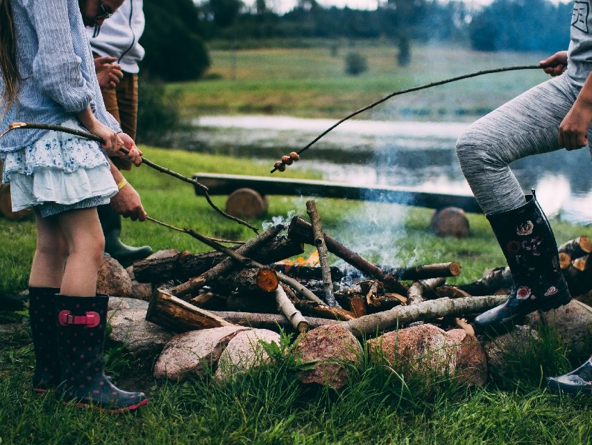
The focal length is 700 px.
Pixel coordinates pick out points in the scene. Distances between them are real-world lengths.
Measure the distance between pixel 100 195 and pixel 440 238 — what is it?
5.05 m

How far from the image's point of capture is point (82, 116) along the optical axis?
2578 millimetres

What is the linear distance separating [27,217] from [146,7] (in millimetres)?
19807

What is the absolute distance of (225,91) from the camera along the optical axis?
28.4 meters

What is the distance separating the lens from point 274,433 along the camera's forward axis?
2.44 metres

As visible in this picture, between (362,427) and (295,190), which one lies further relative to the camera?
(295,190)

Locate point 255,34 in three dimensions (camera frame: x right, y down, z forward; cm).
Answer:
(-196, -897, 3326)

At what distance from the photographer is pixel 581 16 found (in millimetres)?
2829

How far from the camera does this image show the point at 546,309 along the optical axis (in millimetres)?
3190

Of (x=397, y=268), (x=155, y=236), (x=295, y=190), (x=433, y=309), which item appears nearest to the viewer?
(x=433, y=309)

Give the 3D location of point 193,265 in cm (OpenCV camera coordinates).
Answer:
(-56, 23, 382)

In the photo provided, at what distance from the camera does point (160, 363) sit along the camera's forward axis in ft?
9.68

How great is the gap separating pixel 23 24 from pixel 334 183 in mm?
5015

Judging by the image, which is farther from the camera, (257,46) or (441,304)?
(257,46)

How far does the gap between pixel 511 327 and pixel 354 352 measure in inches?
36.2

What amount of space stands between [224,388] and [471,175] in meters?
1.35

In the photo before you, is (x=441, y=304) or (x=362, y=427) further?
(x=441, y=304)

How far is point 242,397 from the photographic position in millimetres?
2629

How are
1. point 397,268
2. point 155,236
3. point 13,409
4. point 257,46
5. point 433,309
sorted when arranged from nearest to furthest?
1. point 13,409
2. point 433,309
3. point 397,268
4. point 155,236
5. point 257,46

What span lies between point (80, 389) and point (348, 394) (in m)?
1.03

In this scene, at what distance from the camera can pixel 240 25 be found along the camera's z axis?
113 feet

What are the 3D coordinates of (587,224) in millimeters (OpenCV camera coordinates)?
(3641, 30, 8742)

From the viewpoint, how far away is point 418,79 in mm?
21572
